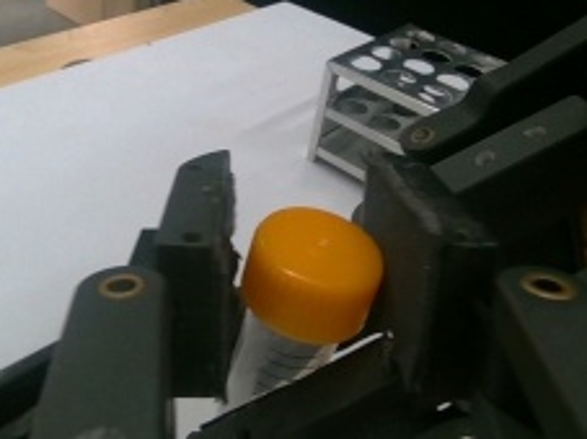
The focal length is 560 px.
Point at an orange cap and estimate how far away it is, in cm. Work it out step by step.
Location: (311, 272)
Edges: (250, 252), (373, 298)
Span in the image = √((373 - 250)² + (298 - 252)²) = 131 px
Real span ≈ 2.1 cm
Distance from the camera = focal length × real span / span in the image = 560 × 2.1 / 131 = 9.0 cm
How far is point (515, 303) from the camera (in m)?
0.064
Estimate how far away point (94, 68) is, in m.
0.451
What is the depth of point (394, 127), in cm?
33.6
